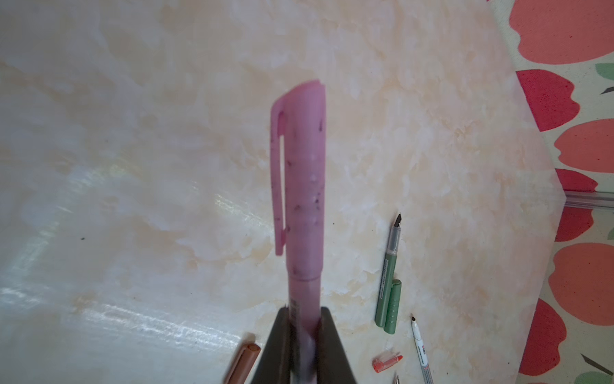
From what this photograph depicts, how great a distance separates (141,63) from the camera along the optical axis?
139 millimetres

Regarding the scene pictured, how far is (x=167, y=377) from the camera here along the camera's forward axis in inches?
6.55

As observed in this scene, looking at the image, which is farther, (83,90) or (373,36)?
(373,36)

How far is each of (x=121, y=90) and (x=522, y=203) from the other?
0.657m

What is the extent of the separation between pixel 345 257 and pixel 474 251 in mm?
280

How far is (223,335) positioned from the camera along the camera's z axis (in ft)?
0.605

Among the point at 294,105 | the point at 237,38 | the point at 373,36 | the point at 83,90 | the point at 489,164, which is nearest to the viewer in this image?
the point at 294,105

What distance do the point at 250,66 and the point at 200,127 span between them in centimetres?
5.8

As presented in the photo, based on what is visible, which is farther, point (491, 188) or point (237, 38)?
point (491, 188)

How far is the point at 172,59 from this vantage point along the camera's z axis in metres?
0.147

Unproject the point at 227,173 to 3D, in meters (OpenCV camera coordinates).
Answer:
(-0.061, -0.013, 0.173)

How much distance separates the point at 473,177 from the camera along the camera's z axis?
367 mm

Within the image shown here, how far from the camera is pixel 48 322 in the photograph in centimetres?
13.0

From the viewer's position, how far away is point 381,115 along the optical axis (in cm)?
25.1

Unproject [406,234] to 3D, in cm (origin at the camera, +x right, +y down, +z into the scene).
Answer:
(12.4, 5.0, 29.3)

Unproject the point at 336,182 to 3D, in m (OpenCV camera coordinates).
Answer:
(0.029, -0.009, 0.228)

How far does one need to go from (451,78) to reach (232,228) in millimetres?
333

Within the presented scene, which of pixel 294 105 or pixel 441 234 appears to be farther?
pixel 441 234

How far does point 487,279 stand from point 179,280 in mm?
502

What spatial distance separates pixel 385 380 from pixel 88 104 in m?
0.391

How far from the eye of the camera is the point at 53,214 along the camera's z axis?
127mm

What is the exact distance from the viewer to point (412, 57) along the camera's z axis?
10.54 inches

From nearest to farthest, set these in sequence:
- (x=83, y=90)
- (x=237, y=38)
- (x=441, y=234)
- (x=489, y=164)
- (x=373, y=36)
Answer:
(x=83, y=90) → (x=237, y=38) → (x=373, y=36) → (x=441, y=234) → (x=489, y=164)
